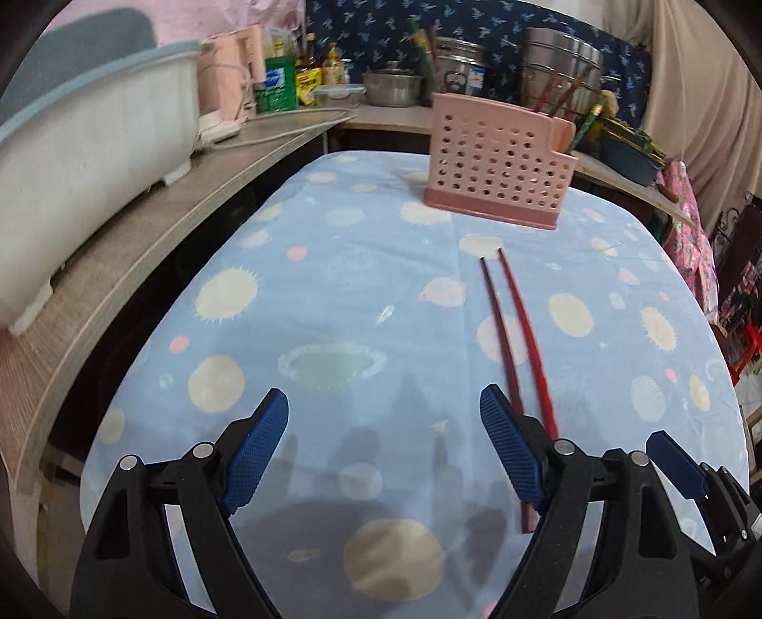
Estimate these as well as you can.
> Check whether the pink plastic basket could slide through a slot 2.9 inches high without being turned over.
No
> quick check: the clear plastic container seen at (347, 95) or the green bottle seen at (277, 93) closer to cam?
The green bottle
